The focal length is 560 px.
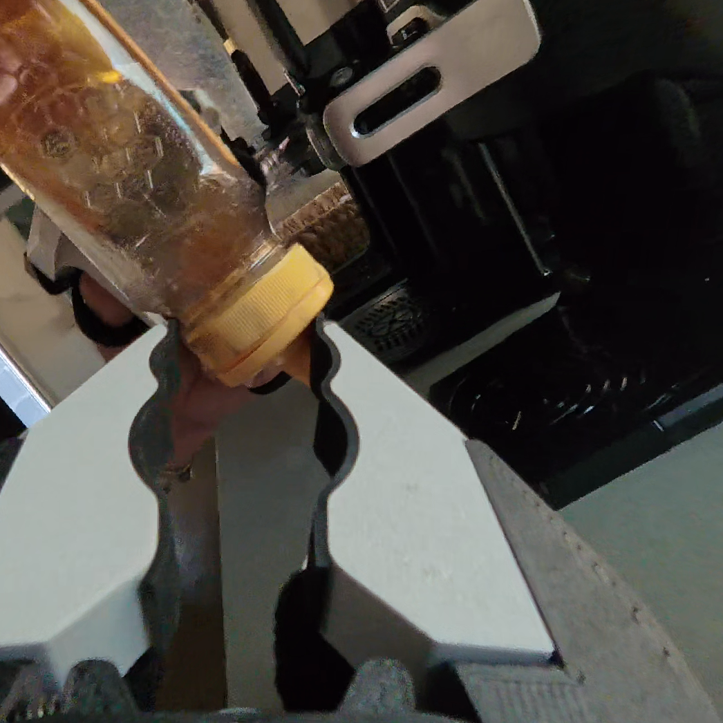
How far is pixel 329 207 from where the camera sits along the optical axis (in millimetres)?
1035

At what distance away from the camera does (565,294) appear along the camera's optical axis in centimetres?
51.6

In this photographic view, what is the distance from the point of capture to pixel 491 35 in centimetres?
29.0

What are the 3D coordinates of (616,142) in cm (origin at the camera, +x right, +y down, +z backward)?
(12.9, -11.7, -34.0)

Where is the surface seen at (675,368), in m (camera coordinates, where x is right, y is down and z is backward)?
(0.179, 0.006, -0.383)

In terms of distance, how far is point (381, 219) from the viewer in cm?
68.5

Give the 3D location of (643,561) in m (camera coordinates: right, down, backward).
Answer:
(0.129, 0.097, -0.302)

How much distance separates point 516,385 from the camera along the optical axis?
0.448 m

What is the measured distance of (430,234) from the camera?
0.574 metres

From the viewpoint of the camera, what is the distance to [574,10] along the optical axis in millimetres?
281

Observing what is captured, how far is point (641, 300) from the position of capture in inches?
16.98

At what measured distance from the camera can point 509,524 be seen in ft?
0.274
